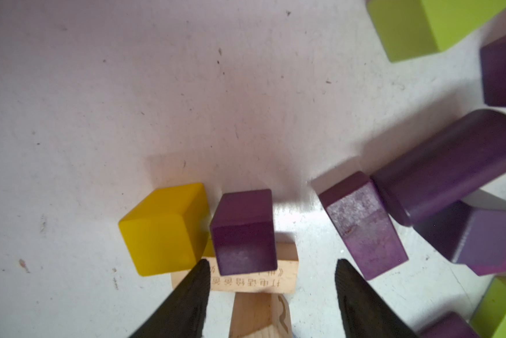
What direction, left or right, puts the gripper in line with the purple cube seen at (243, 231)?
left
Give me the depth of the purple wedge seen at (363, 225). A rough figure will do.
11cm
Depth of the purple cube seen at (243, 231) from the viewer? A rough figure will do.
9cm
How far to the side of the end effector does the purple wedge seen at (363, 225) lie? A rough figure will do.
right by 5cm
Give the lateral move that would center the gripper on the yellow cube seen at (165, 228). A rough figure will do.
left by 5cm
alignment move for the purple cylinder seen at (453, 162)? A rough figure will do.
right by 8cm, up by 5cm
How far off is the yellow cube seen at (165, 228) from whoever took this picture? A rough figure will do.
9cm
